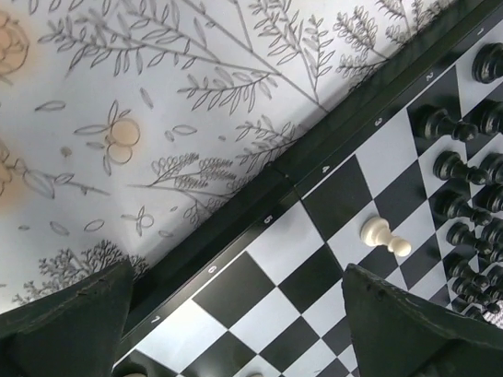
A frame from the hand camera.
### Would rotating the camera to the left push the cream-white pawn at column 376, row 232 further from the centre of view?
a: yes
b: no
a

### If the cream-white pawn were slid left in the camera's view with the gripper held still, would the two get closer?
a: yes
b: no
a

